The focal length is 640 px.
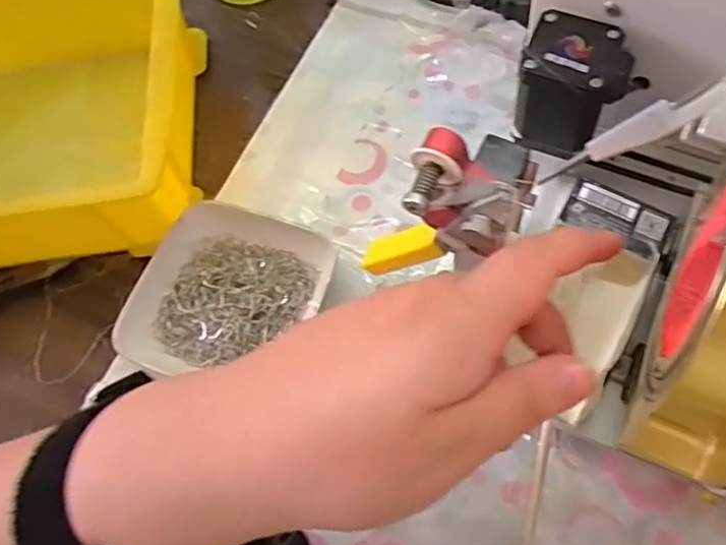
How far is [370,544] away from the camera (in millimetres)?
318

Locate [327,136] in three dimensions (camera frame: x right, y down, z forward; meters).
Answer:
(-0.020, -0.089, 0.414)

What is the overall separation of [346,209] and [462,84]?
118 millimetres

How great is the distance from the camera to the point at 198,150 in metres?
0.424

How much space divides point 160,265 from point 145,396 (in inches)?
6.46

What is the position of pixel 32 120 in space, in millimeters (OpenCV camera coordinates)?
(-251, -120, 524)

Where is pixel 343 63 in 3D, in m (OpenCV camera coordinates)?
(-0.012, -0.145, 0.435)

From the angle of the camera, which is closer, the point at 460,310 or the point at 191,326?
the point at 460,310

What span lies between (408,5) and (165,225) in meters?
0.229

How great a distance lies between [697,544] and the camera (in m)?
0.292

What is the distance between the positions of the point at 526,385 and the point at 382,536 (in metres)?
0.161

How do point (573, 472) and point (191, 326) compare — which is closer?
point (573, 472)

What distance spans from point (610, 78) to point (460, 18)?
0.183m

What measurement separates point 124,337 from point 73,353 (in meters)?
0.044

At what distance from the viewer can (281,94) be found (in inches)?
17.09

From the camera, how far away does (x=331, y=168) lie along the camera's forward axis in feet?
1.327

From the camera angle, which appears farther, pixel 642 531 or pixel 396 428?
pixel 642 531

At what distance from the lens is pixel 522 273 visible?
19.4 cm

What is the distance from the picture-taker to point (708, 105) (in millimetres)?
178

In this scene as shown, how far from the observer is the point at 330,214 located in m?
0.391

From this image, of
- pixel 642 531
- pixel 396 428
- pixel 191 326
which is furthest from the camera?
pixel 191 326

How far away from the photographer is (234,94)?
43.6 cm

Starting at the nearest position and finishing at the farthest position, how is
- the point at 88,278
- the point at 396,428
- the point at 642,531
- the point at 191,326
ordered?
1. the point at 396,428
2. the point at 642,531
3. the point at 191,326
4. the point at 88,278
